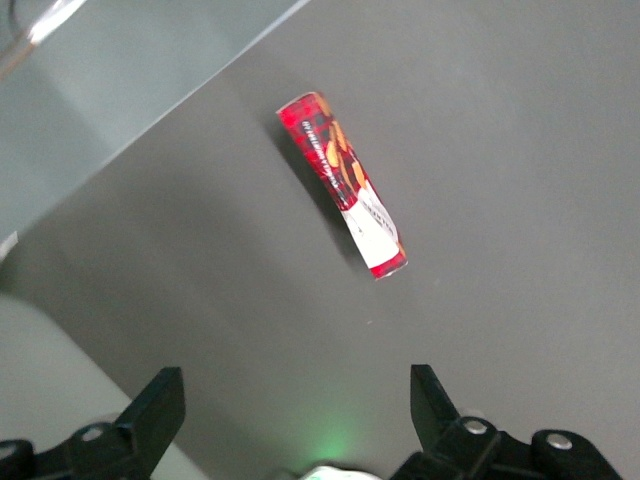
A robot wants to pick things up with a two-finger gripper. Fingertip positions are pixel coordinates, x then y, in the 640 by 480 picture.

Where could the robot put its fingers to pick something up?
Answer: [[322, 218], [377, 185]]

